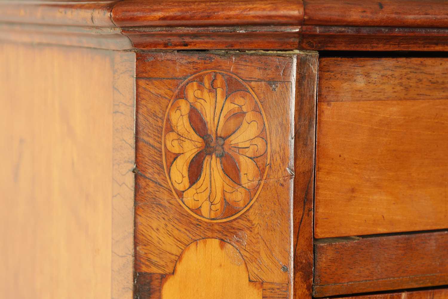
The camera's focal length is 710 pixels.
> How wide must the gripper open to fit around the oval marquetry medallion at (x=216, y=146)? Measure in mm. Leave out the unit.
58
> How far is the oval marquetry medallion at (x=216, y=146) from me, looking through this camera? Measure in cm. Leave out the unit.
40.0
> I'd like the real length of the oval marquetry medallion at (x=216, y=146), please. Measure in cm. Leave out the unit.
8.5
